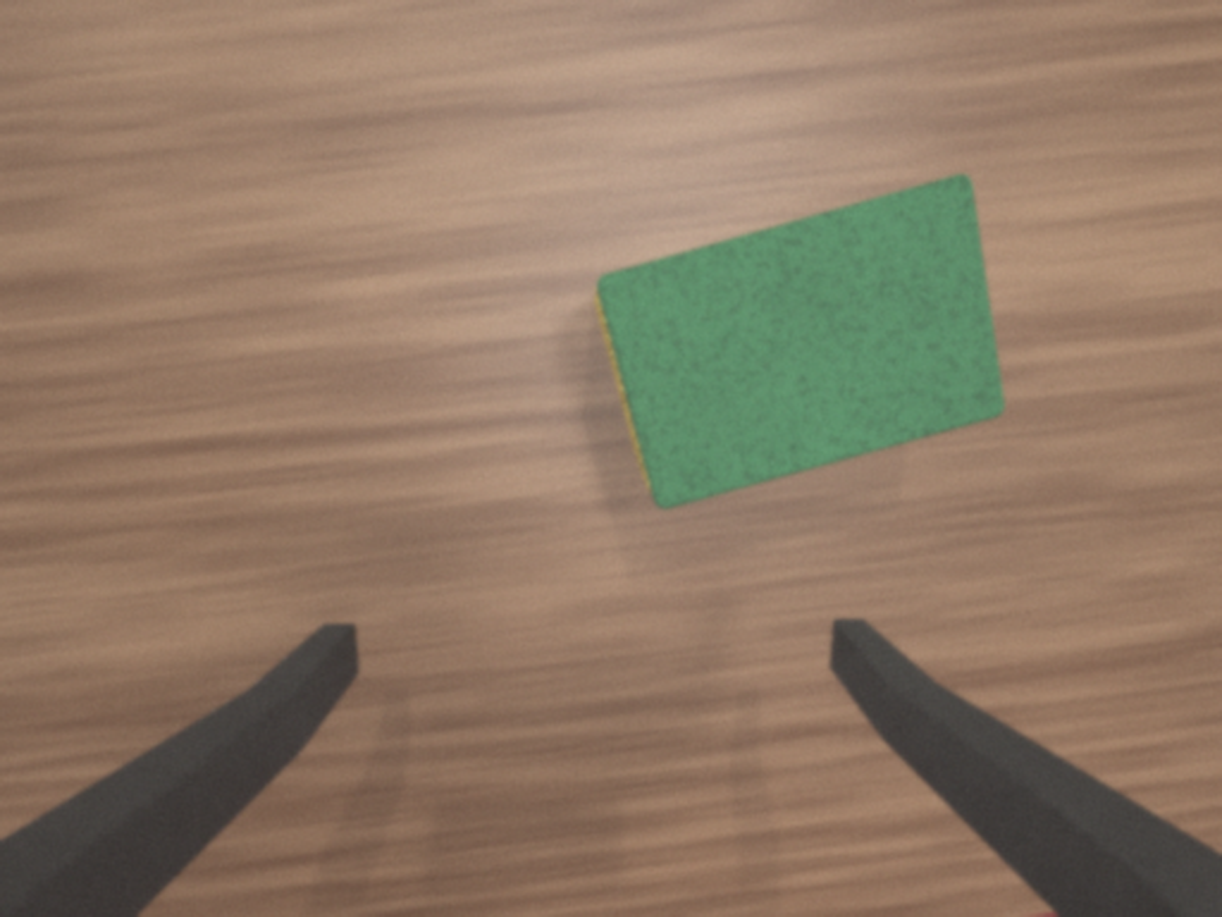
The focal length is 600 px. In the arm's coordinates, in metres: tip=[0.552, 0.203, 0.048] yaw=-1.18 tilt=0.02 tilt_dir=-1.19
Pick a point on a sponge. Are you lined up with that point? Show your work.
Sponge: at (805, 342)
Spot straight below the gripper: (593, 555)
Error right in the picture ~ 0.048 m
Error up in the picture ~ 0.064 m
Picture right, in the arm's axes = (cos(yaw), sin(yaw)) = (cos(-1.18), sin(-1.18)) = (0.381, -0.925)
Picture up, in the arm's axes = (-sin(yaw), cos(yaw)) = (0.925, 0.381)
Move = error right * picture right + error up * picture up = 0.048 * (0.381, -0.925) + 0.064 * (0.925, 0.381) = (0.077, -0.020) m
New position = tip + move = (0.552, 0.203) + (0.077, -0.020) = (0.629, 0.183) m
Length of the move = sqrt(0.077**2 + (-0.020)**2) = 0.080 m
Lined up (within 0.02 m)? 0.080 >= 0.02, so no
